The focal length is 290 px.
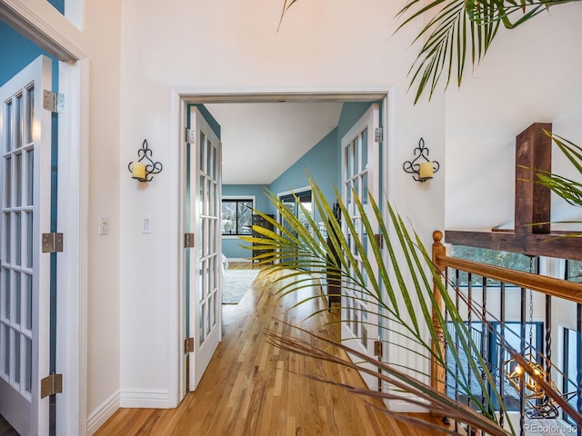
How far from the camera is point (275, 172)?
277 inches

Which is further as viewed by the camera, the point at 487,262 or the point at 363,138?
the point at 487,262

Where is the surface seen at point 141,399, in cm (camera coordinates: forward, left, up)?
(179, 92, -112)

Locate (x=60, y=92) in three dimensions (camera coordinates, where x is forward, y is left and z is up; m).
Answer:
(1.48, 1.18, 0.65)

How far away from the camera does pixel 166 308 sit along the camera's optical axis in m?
1.80

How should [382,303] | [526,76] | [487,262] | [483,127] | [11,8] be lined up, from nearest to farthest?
[382,303]
[11,8]
[526,76]
[483,127]
[487,262]

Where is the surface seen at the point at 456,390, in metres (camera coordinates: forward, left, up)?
(1.15, -0.66, -0.68)

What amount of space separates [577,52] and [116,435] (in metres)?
4.43

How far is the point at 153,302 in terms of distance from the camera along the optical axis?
5.91ft

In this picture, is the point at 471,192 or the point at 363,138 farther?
the point at 471,192

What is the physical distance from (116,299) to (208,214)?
901 millimetres

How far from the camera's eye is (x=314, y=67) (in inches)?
70.4

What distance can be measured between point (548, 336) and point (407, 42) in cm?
167

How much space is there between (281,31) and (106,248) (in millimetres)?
1678

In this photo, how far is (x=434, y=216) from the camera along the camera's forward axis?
5.83 feet

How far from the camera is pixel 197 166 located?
2.07 metres

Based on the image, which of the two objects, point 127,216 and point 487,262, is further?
point 487,262

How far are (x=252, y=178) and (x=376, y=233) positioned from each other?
20.0 ft

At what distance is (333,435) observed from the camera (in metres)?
1.56

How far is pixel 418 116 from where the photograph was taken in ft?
5.82

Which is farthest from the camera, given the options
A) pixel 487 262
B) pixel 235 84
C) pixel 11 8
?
pixel 487 262

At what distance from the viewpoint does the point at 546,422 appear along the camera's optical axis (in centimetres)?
407

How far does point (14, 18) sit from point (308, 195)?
4820 mm
